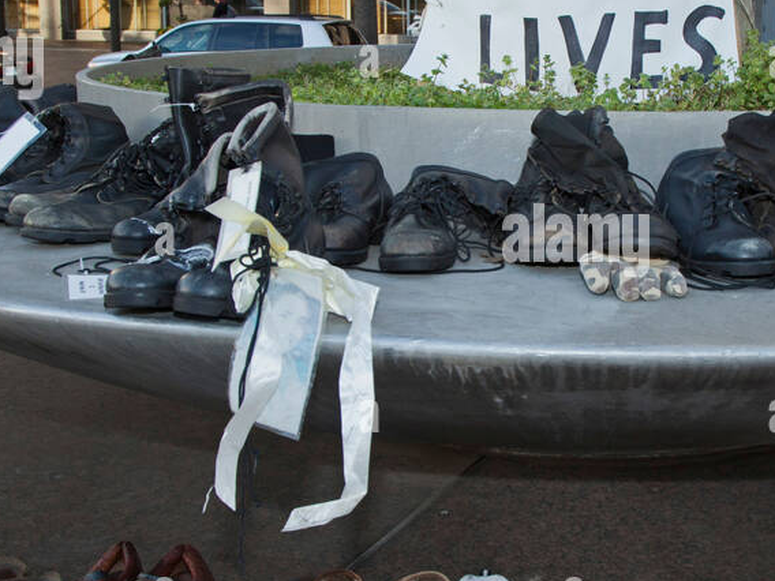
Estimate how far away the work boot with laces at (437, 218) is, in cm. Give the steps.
Endpoints: (388, 213), (505, 213)
True span ≈ 30.4 cm
Span in pixels = 505 - 388 = 117 px
Focal length ≈ 1260 px
Distance from the camera = focal length × true span / span in pixels = 1260 × 30.4 / 117 = 327.4 cm
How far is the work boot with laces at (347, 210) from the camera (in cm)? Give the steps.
Endpoints: (340, 154), (364, 260)
True span ≈ 27.9 cm
Span in pixels = √((364 - 340)² + (260 - 154)²) = 109 px
Distance from the camera = focal length × true span / span in pixels = 1260 × 27.9 / 109 = 322.5 cm
